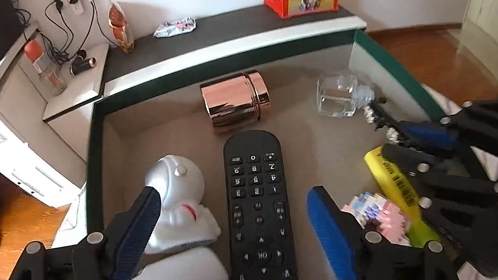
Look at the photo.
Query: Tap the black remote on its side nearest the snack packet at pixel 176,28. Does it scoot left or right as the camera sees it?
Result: right
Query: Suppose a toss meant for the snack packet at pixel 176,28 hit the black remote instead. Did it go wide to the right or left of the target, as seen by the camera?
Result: right
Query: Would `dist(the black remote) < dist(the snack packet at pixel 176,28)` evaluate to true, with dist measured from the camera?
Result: yes
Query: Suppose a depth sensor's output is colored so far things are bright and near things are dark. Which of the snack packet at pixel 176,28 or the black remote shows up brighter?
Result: the snack packet
